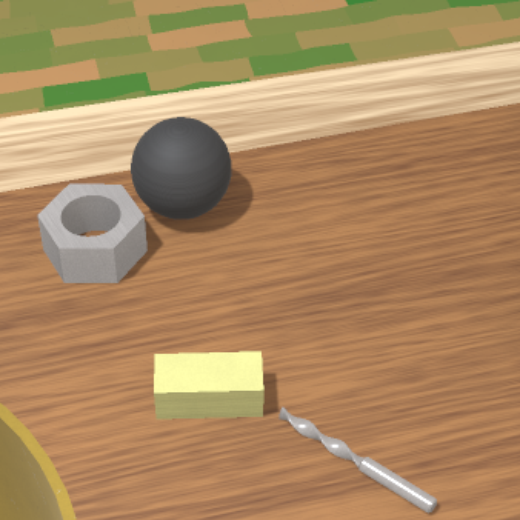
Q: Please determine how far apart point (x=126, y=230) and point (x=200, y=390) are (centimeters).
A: 8.6 cm
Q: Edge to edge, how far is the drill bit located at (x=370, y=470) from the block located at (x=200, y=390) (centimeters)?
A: 0.6 cm
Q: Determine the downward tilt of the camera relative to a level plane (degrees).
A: 45 deg
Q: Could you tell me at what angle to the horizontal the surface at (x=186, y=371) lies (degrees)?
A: 0 deg
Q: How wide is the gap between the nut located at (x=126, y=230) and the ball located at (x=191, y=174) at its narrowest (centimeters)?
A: 0.5 cm
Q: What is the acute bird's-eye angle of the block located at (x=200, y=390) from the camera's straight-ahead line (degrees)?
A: 87 deg
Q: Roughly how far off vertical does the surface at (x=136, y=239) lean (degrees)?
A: 1 deg
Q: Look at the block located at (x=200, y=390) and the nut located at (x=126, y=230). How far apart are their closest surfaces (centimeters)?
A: 5.5 cm
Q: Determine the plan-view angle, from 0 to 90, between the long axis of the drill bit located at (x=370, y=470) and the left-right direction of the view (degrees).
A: 38 deg
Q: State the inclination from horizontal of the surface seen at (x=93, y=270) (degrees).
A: 90 deg
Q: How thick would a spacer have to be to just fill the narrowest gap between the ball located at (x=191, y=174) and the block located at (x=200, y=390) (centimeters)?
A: 7.7 cm
